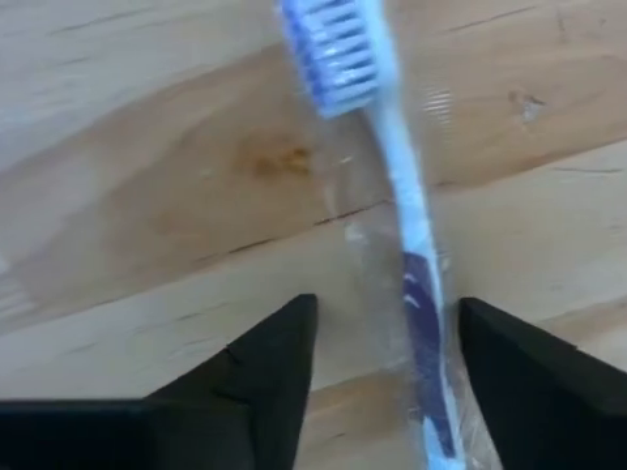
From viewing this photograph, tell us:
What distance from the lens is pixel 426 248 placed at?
0.10 metres

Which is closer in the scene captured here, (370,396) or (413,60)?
(413,60)

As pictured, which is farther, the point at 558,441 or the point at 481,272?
the point at 481,272

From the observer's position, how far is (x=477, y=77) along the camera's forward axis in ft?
0.27

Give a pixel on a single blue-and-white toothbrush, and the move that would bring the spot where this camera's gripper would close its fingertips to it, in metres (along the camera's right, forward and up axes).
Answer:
(416, 235), offset (0.004, -0.013, 0.020)

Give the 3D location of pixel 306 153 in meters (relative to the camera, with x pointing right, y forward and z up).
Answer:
(-0.001, 0.089, 0.017)

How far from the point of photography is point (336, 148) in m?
0.09

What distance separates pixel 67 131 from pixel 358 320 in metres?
0.07

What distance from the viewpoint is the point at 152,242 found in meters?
0.10

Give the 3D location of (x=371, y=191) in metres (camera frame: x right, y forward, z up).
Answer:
(0.013, 0.092, 0.010)

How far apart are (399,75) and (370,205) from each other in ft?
0.09

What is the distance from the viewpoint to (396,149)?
3.48 inches

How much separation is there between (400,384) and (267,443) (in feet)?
0.17

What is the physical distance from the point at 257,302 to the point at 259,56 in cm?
5.4

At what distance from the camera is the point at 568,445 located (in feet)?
0.19

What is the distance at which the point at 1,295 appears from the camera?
10.2 cm

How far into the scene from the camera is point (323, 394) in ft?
0.37

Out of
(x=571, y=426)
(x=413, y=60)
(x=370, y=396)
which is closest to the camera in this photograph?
(x=571, y=426)
